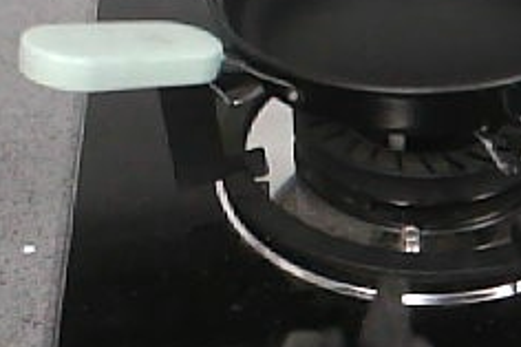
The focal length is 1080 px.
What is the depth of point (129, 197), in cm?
44.8
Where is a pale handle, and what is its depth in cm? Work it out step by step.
Position in the image: (153, 54)
Edge pixels: (20, 60), (221, 52)
Size in the image = √((221 - 20)² + (60 - 52)²) = 201 px
Real size ≈ 6.1 cm
Distance from the camera = focal length × real size / size in the image = 1080 × 6.1 / 201 = 32.8 cm
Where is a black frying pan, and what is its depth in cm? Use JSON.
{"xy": [433, 9], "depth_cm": 44.4}
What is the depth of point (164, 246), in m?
0.423
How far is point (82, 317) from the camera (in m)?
0.395
